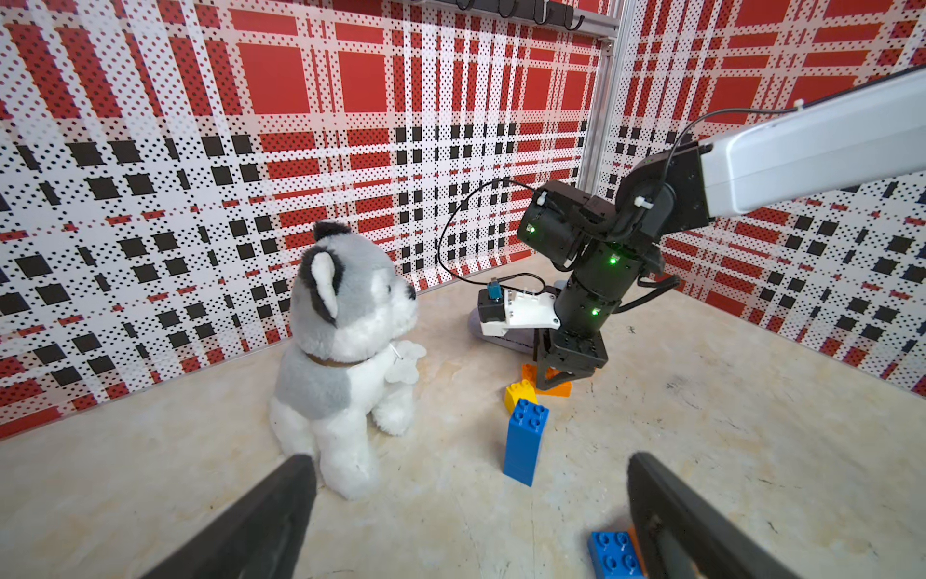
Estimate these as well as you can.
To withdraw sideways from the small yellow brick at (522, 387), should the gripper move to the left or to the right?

left

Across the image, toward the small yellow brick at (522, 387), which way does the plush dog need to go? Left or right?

right

